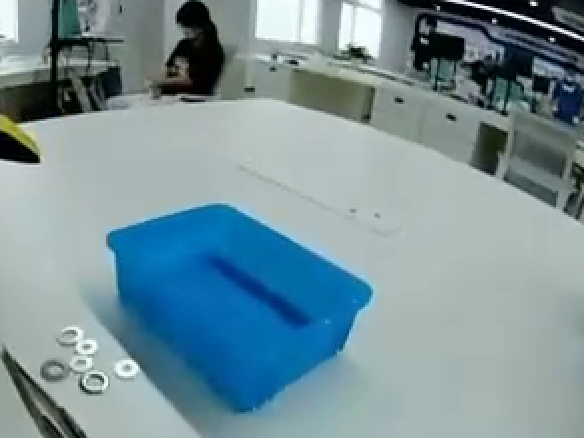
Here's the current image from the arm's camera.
Question: I need to know which is nearer the camera, point (309, 114) or point (329, 46).
Answer: Point (309, 114).

Question: How far is point (260, 407) from where the picture was taken?
Answer: ~0.240 m.

Question: Please report the distance between the lens and point (62, 267).
Answer: ~0.331 m.

Question: Which one is more distant from the lens: point (359, 214) or point (303, 265)?
Answer: Point (359, 214).

Question: So how far away from us is point (373, 281) in this picture?
Answer: ~0.410 m.

